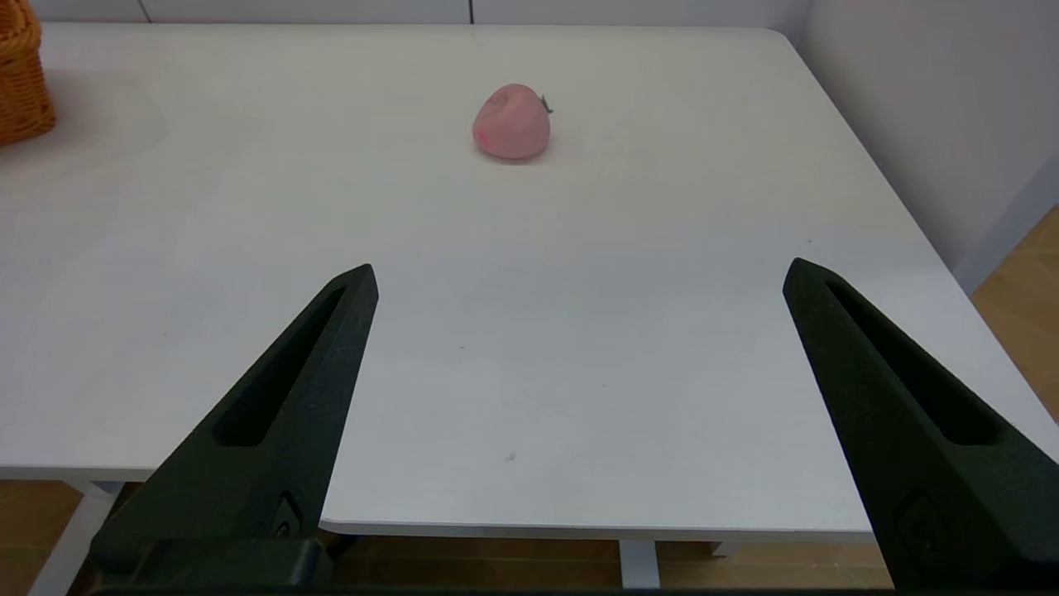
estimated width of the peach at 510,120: 6 cm
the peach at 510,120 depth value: 40 cm
